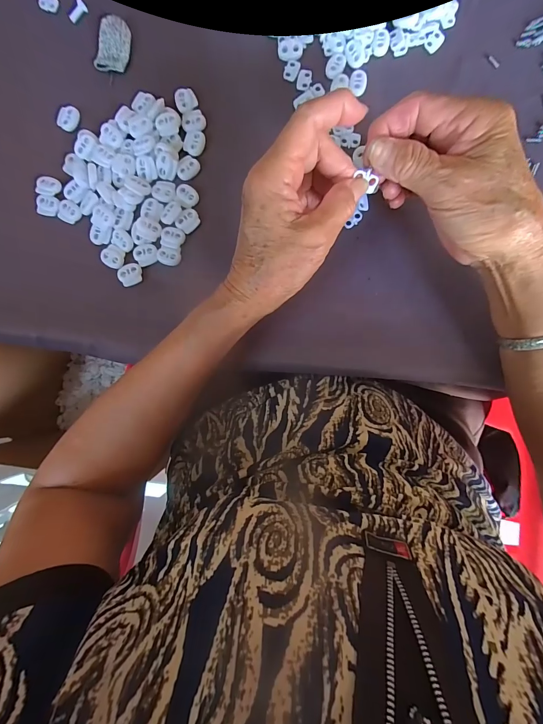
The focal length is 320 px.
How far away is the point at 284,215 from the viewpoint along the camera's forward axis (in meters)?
0.199

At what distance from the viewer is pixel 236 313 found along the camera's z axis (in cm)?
22.4

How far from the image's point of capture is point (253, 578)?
0.157 m

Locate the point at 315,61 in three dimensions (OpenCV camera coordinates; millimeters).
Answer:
(41, -277, 299)

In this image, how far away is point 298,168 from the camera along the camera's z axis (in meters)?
0.196

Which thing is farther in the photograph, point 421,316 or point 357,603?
point 421,316

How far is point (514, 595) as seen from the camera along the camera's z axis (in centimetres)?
16.9

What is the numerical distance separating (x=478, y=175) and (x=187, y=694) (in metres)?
0.287

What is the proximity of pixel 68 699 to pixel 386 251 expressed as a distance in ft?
1.101

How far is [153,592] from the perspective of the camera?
0.169 meters

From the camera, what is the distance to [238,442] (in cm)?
28.4

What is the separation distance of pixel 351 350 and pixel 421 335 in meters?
0.062

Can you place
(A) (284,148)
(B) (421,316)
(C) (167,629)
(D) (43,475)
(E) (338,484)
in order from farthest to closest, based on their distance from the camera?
(B) (421,316) > (D) (43,475) > (E) (338,484) > (A) (284,148) > (C) (167,629)

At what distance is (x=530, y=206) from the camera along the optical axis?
187 mm

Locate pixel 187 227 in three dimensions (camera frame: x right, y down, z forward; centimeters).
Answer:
(-7.8, -12.5, 30.0)

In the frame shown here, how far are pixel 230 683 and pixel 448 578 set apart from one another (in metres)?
0.121

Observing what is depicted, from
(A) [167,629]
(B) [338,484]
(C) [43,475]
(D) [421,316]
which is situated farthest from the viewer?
(D) [421,316]

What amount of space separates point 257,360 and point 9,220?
0.501m

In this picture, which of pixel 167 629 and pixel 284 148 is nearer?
pixel 167 629

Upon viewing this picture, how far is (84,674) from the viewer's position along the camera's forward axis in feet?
0.448

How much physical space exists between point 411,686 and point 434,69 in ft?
1.446

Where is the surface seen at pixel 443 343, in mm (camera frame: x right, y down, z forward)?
(152, -17, 287)
